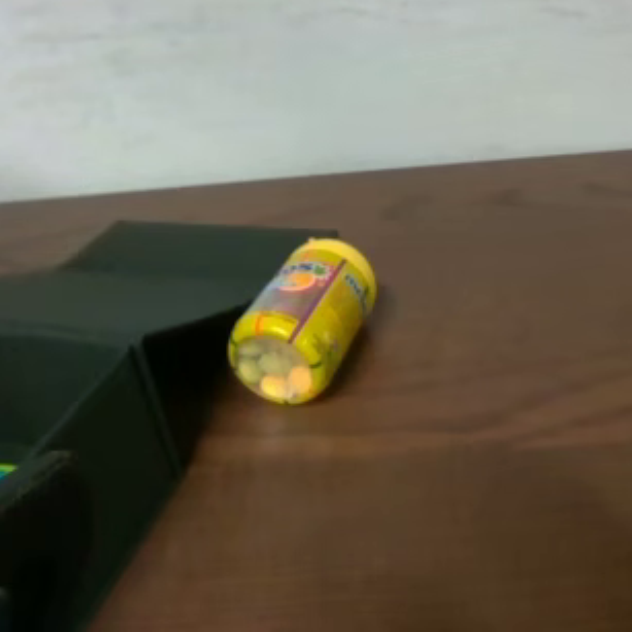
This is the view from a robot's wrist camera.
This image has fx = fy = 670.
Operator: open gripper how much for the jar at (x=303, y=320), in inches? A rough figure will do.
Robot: 2 in
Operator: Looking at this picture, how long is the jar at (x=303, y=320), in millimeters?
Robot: 96 mm
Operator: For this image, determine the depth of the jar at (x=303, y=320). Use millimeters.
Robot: 331 mm
